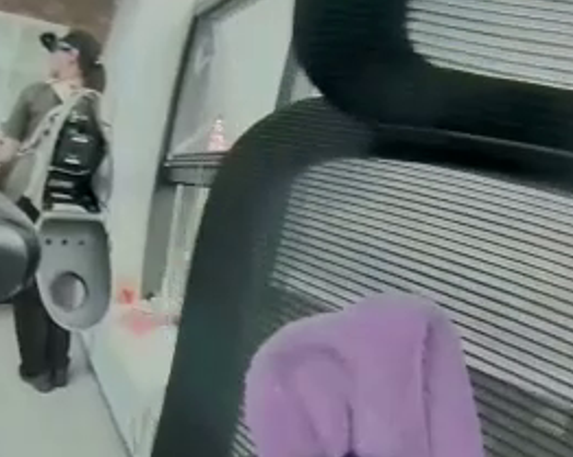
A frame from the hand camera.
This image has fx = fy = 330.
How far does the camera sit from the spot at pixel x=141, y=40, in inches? 59.8
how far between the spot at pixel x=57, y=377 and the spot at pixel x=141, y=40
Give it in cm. 165.5
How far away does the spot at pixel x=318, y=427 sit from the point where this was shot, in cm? 8.7
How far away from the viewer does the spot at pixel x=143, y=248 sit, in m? 1.696
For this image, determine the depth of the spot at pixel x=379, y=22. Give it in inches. 5.8
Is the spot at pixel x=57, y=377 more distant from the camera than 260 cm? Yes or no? no
